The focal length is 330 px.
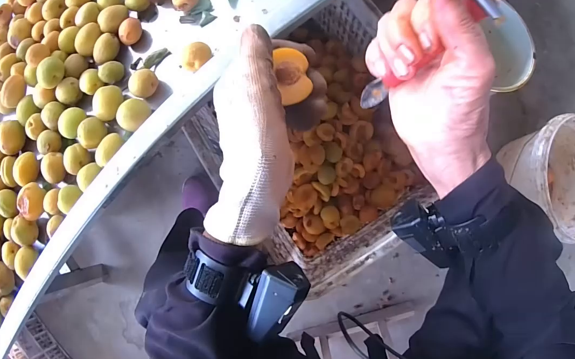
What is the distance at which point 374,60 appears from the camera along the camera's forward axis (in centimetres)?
21.5

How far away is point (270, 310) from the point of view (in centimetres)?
23.3

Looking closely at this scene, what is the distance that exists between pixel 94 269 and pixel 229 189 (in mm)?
734

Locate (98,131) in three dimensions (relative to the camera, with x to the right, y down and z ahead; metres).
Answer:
(-0.221, -0.056, 0.339)

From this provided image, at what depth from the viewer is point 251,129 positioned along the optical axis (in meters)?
0.215

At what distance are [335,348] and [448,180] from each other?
61.5 centimetres

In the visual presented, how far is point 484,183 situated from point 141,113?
0.331 meters

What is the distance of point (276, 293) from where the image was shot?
22.8 cm

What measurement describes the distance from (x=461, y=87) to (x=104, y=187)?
325 mm

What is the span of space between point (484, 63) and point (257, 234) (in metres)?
0.188

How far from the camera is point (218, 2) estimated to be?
1.195ft

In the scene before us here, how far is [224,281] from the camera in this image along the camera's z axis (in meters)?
0.235

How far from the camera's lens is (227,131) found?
229mm

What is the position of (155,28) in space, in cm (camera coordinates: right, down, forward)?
(-18.2, -20.4, 39.2)

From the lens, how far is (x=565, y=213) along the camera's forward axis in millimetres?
583

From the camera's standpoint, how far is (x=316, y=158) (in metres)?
0.611

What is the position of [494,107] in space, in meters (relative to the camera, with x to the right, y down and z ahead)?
(0.500, -0.182, 0.685)
